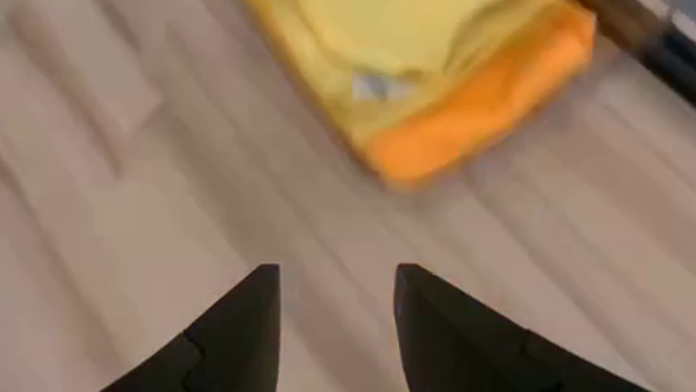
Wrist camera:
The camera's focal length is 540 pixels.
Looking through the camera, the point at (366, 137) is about 33.7 cm away.
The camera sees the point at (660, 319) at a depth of 32.3 cm.
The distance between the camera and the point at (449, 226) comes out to 35.0 cm.
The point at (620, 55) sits 35.7 cm from the camera.
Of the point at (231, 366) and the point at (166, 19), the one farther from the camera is the point at (166, 19).
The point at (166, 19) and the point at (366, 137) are 20.3 cm apart.
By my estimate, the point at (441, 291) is 9.3 cm from the camera.
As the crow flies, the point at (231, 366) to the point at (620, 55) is 36.4 cm.
